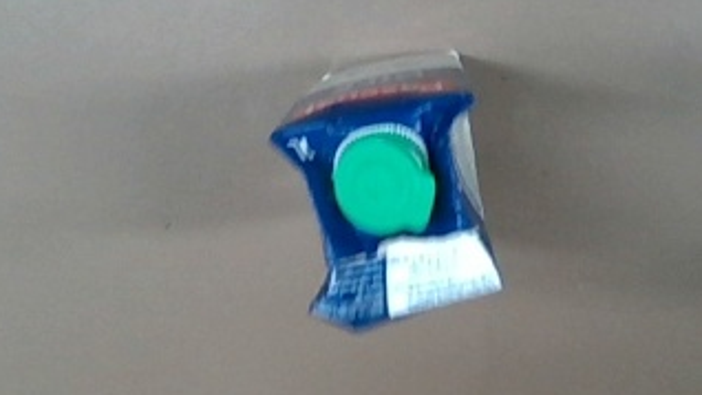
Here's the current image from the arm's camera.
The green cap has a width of 32 millimetres.
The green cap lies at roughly 272 millimetres from the camera.
